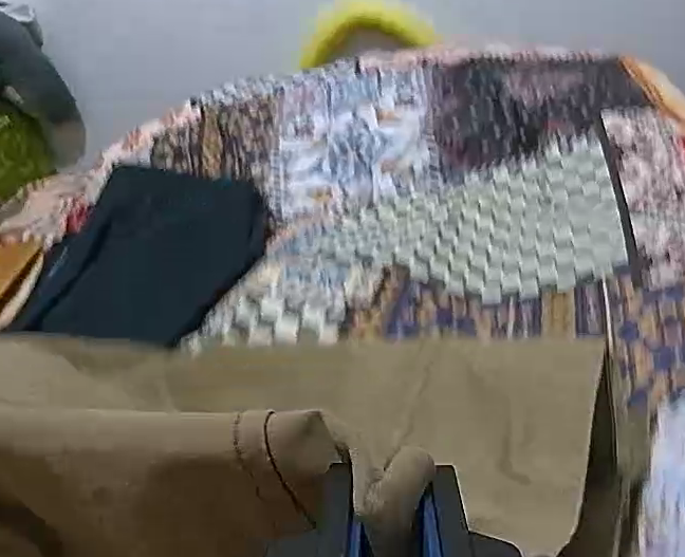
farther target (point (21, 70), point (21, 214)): Point (21, 70).
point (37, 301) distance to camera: 0.600 m.
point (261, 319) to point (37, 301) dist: 0.290 m.
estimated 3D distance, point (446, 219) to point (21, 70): 1.511 m.
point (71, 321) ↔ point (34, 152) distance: 1.425 m.
